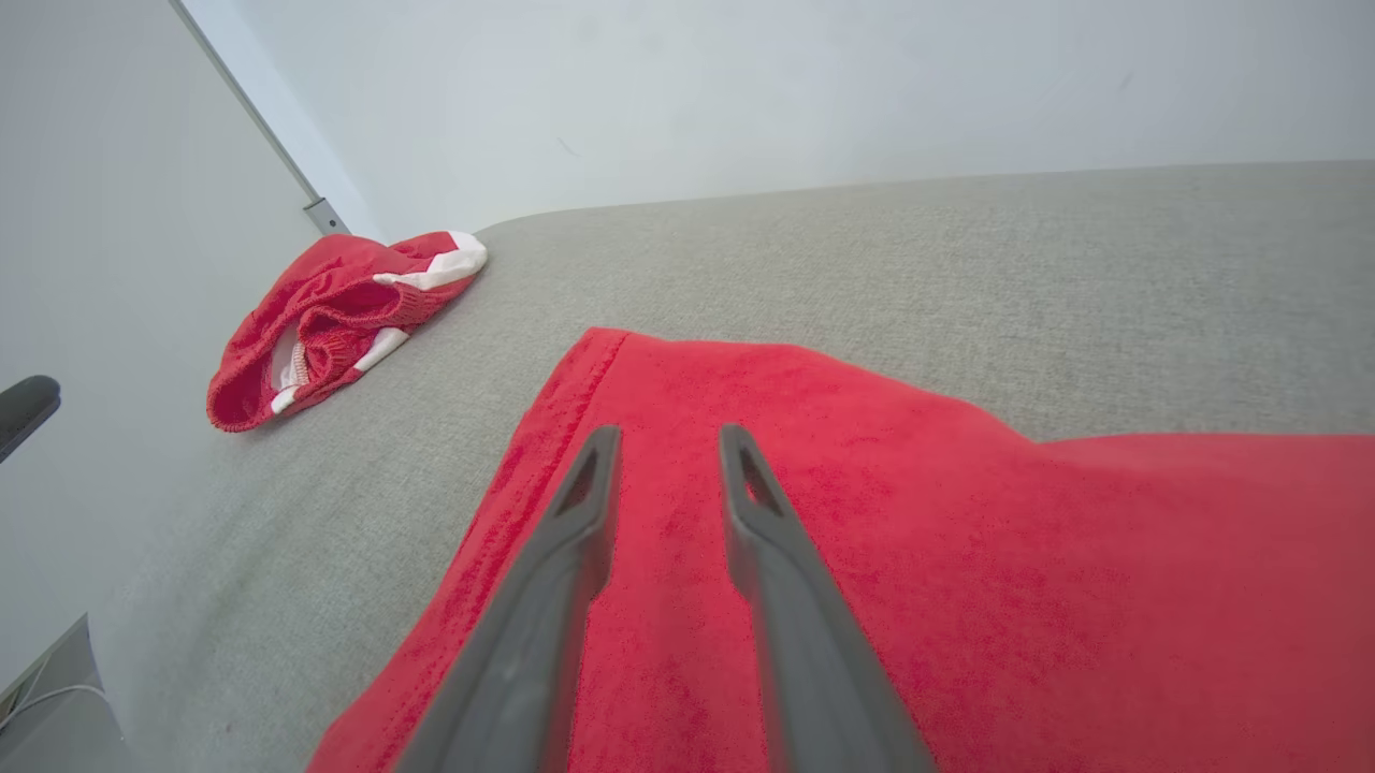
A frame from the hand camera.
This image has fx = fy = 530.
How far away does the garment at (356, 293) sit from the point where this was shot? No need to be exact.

~14 inches

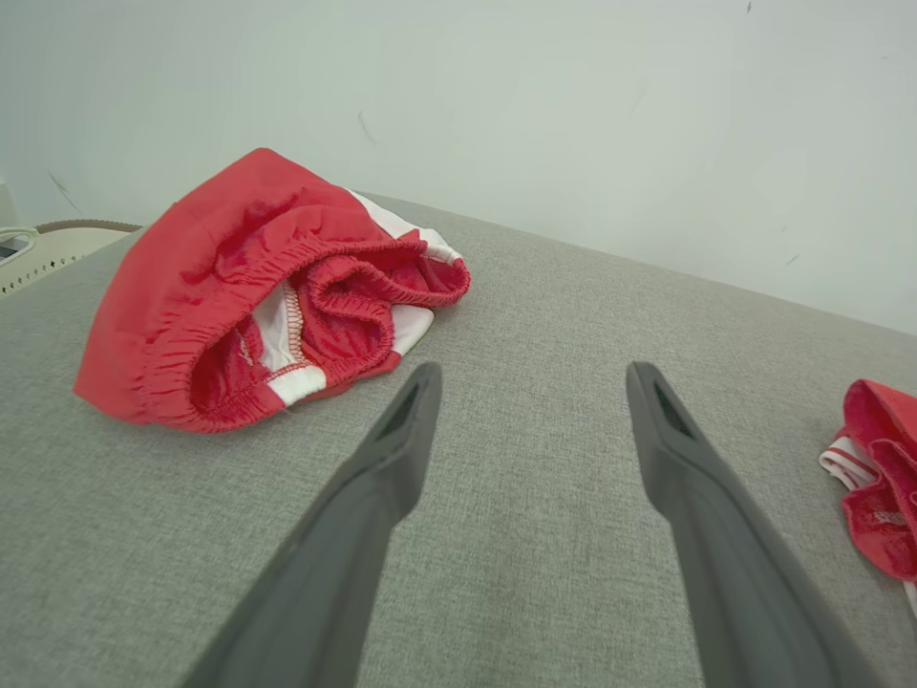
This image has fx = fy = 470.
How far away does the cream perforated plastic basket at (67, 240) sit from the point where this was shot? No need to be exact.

~24 inches

